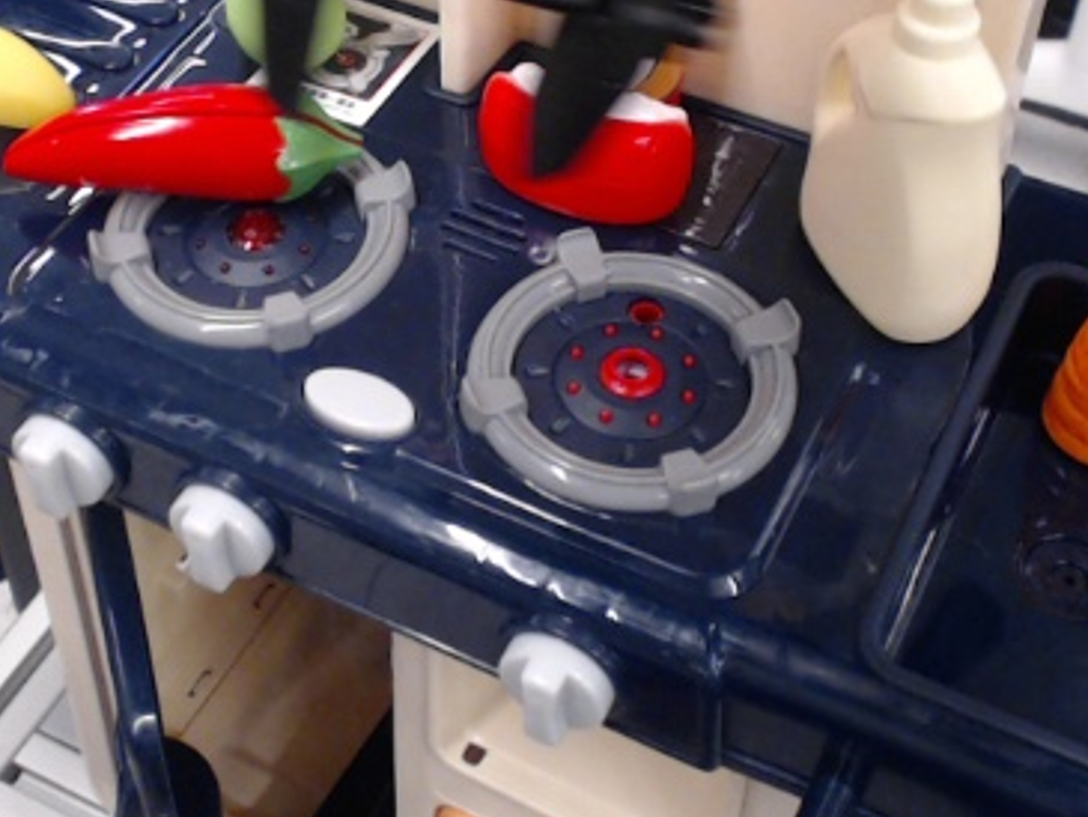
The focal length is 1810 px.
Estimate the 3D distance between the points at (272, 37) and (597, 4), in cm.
6.3
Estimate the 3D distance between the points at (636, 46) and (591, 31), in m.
0.009
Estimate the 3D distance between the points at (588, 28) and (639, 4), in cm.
1.1
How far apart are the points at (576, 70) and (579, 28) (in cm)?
0.9
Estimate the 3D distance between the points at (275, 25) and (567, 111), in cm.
5.9
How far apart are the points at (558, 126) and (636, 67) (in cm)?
2.2
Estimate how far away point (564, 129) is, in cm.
35.9
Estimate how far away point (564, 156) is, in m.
0.36
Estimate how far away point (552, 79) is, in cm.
37.4
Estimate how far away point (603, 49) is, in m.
0.34
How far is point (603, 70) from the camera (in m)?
0.35
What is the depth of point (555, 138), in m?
0.36
